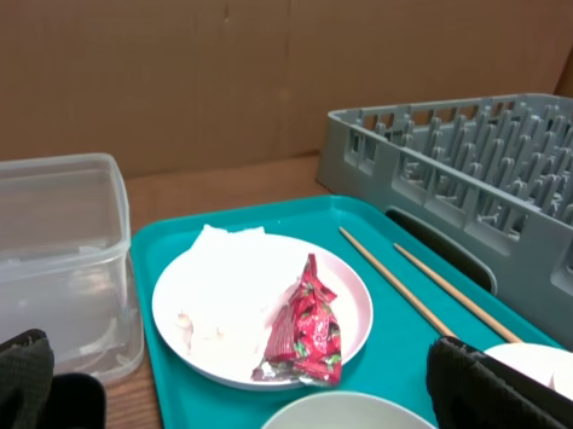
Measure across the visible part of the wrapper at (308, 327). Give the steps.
Physical size ≈ 5.1 cm
Edge pixels: (277, 314), (340, 341)
Size in the image = √((340 - 277)² + (341 - 314)²) = 69 px
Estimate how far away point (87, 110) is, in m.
0.55
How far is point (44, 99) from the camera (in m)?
0.52
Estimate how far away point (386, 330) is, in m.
0.33
